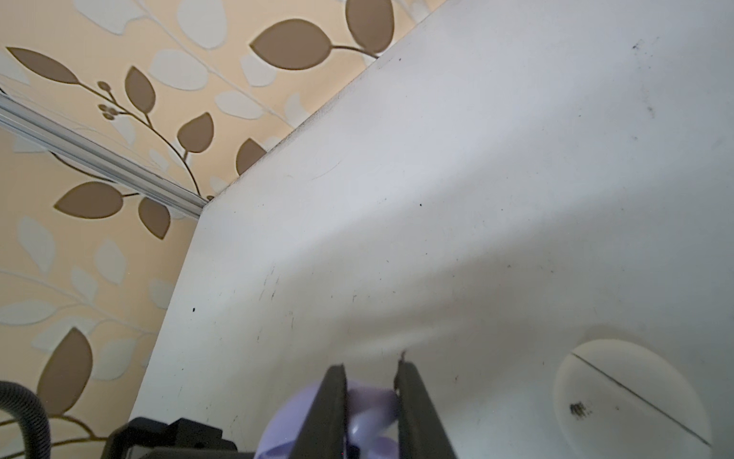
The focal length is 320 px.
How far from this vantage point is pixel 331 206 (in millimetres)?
359

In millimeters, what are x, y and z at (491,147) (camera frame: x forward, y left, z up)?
(243, -96, 60)

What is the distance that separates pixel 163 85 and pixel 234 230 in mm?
246

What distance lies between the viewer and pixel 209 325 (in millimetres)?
442

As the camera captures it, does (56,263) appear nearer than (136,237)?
Yes

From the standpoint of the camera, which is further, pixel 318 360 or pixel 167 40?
pixel 167 40

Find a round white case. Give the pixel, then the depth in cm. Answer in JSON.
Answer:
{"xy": [631, 409], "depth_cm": 12.7}

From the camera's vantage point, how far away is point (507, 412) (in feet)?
0.569

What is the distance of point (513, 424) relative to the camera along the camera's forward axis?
0.170m

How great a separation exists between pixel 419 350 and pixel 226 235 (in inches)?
16.36

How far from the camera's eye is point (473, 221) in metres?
0.229

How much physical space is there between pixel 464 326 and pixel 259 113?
484 mm

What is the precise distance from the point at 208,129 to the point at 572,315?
599mm

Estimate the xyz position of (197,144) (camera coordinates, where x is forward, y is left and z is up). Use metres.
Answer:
(0.598, 0.319, 0.153)

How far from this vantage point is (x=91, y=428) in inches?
20.24

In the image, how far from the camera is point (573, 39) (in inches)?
9.05

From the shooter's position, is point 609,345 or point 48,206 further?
point 48,206

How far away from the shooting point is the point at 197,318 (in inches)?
18.88
